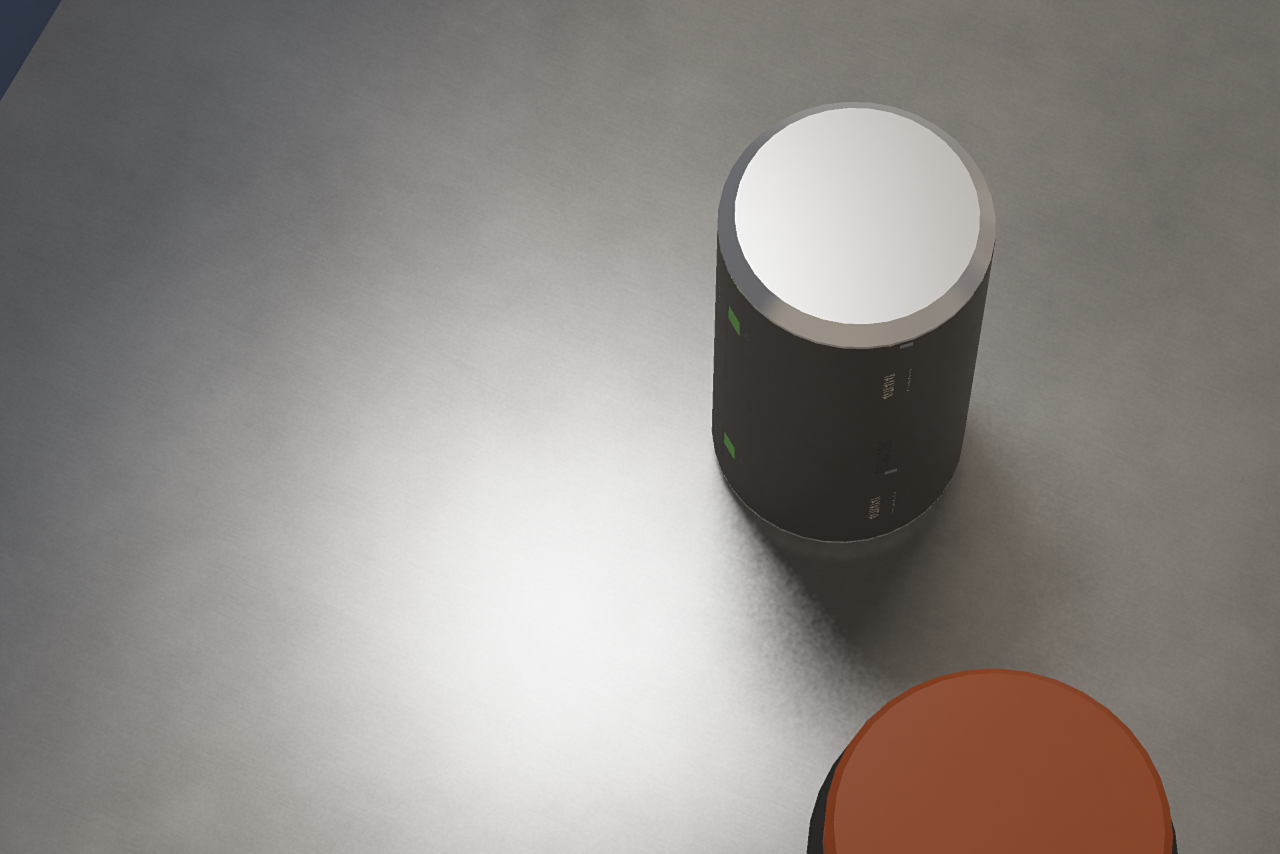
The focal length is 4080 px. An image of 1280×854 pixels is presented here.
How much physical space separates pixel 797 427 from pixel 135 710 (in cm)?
18.7

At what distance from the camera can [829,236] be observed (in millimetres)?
961

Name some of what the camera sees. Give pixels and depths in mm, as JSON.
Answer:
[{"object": "can", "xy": [848, 318], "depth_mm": 952}]

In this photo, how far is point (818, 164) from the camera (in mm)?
970

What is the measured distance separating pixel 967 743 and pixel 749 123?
0.823 ft

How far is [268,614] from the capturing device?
1.053 meters

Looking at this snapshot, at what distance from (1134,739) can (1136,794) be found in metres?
0.014

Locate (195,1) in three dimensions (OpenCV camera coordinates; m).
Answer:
(-0.123, -0.118, 1.132)

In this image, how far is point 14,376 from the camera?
42.62 inches

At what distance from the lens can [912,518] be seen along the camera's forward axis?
1.057 meters

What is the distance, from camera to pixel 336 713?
1.041 m

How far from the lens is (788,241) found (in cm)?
96.1

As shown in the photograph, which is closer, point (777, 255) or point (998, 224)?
point (777, 255)

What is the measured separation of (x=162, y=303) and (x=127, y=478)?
2.04 inches

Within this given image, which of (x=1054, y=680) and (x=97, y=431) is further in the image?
(x=97, y=431)

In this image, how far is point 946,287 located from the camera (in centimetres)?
95.6

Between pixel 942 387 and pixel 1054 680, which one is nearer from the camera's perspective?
pixel 1054 680

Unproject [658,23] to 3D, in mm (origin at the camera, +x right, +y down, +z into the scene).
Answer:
(5, -112, 1128)
